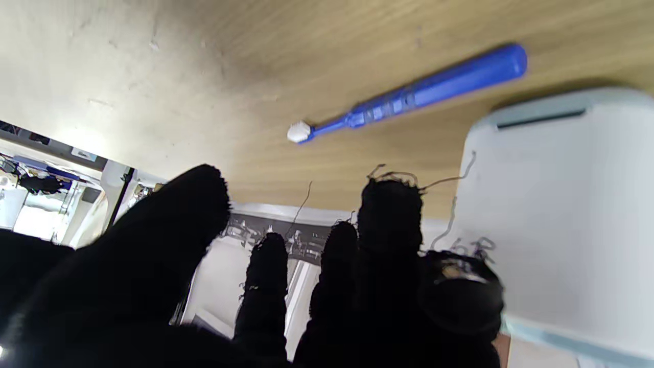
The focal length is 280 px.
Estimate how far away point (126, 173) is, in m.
1.262
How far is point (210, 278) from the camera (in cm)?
104.5
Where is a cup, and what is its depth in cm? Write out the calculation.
Position in the image: (557, 215)
Edges: (542, 98), (542, 344)
Size in the image = 344 - 98 = 246 px
Actual size ≈ 11.6 cm
Depth = focal length × actual size / size in the image = 280 × 11.6 / 246 = 13.2 cm
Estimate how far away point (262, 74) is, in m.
0.197
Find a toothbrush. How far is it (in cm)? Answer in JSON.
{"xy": [409, 94], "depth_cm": 16.1}
